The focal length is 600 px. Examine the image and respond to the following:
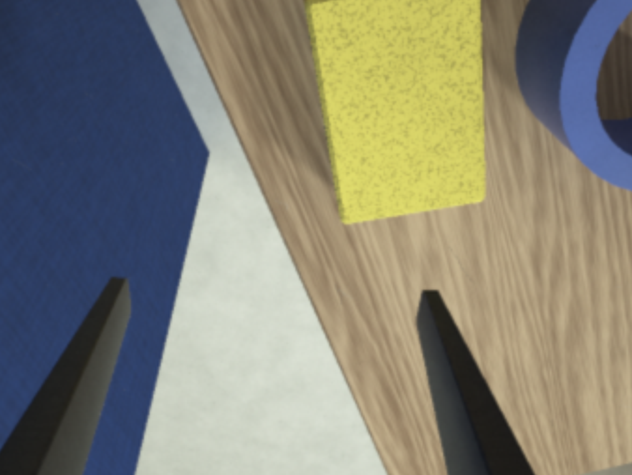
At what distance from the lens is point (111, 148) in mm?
719

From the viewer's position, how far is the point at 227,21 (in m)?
0.25

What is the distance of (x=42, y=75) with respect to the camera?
606mm

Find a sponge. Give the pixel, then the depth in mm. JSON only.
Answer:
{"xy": [401, 86], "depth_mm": 233}

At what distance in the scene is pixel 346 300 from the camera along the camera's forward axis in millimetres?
328

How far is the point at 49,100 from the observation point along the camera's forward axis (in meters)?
0.61

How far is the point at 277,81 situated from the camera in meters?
0.26

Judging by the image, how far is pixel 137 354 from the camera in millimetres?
631

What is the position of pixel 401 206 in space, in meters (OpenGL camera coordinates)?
(0.036, 0.013, -0.262)

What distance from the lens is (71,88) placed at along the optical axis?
66.4 cm
